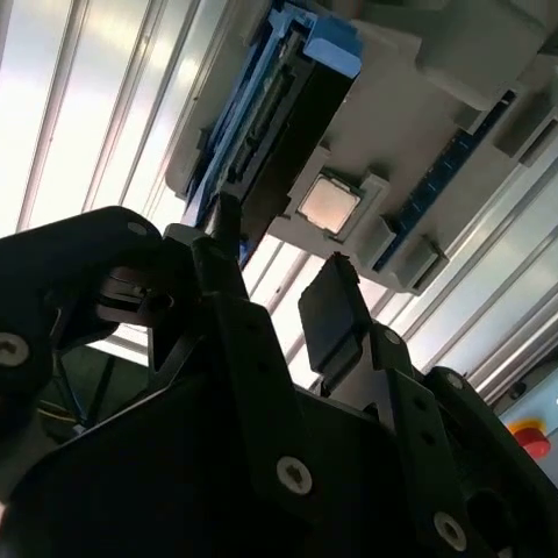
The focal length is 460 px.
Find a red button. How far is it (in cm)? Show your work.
Position in the image: (531, 438)
Edges: (521, 429), (546, 453)
Size in the image = √((546 - 521)² + (453 - 429)²) = 35 px
Actual size ≈ 2.8 cm
Distance from the camera = focal length × actual size / size in the image = 460 × 2.8 / 35 = 36.8 cm
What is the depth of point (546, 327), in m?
0.392
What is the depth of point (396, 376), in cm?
9.7
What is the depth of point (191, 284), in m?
0.105
